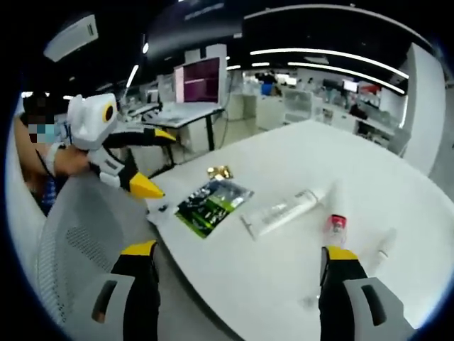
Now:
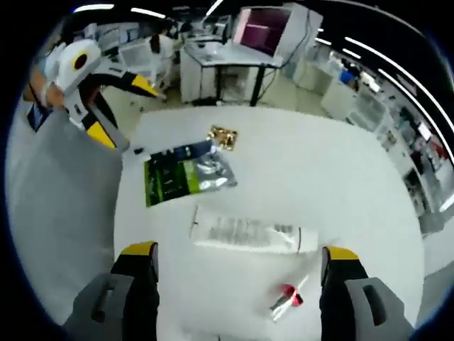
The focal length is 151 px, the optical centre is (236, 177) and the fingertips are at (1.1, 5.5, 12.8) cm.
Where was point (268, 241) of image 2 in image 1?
[298, 204]
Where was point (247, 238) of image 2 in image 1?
[287, 209]
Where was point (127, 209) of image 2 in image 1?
[186, 251]
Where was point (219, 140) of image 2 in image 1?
[219, 175]
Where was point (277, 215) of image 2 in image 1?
[291, 191]
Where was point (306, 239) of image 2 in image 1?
[317, 191]
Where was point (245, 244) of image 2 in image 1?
[288, 213]
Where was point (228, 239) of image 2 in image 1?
[277, 217]
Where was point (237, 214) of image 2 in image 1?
[269, 206]
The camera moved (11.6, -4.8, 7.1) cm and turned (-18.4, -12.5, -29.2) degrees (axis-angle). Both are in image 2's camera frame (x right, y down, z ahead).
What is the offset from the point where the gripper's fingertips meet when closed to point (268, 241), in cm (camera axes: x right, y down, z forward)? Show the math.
Match in image 1: (298, 204)
Lens distortion: small
Corrected for the turn = (298, 204) rotated by (18.4, 12.5, 29.2) degrees = (325, 195)
Disparity in x = 325 - 268 = 57 px
Pixels from centre = 325 - 236 = 89 px
Depth = (focal length * move right - pixels from centre * move ahead) / disparity = (151 * 11.6 - 89 * 7.1) / 57 = (1751.6 - 631.9) / 57 = 1119.7 / 57 = 19.6 cm
Right of the camera ≈ 4.5 cm
Down from the camera ≈ 9.0 cm
From the fingertips = (right, down, depth) - fingertips = (4.5, 9.0, 19.6) - (1.1, 5.5, 12.8) = (3.4, 3.5, 6.8) cm
Between the fingers? no
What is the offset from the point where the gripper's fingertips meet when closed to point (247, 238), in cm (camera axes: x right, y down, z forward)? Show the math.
Match in image 1: (287, 209)
Lens distortion: small
Corrected for the turn = (287, 209) rotated by (18.4, 12.5, 29.2) degrees = (311, 193)
Disparity in x = 311 - 247 = 64 px
Pixels from centre = 311 - 236 = 75 px
Depth = (focal length * move right - pixels from centre * move ahead) / disparity = (151 * 11.6 - 75 * 7.1) / 64 = (1751.6 - 532.5) / 64 = 1219.1 / 64 = 19.0 cm
Right of the camera ≈ 1.6 cm
Down from the camera ≈ 8.2 cm
From the fingertips = (right, down, depth) - fingertips = (1.6, 8.2, 19.0) - (1.1, 5.5, 12.8) = (0.5, 2.7, 6.2) cm
Between the fingers? no
